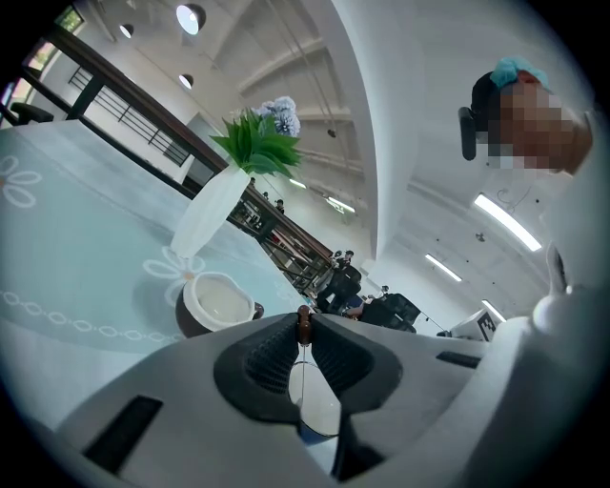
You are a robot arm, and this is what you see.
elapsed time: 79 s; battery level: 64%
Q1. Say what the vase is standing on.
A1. The vase is standing on the table covered with a patterned cloth.

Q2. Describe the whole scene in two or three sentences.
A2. A fisheye view looks past a gripper with black ribbed fingers toward a table covered with a pale blue-green cloth with a white flower pattern. A white vase with green leaves and pale bluish flowers and a small round cup or bowl are on the table. Behind them is a large indoor space with a white ceiling and lights, and a person with a blurred face is at the upper right.

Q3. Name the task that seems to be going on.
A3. Handling a small item at a table

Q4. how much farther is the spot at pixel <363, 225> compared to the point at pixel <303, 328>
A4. 5.04 m

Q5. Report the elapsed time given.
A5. The elapsed time is 79 s.

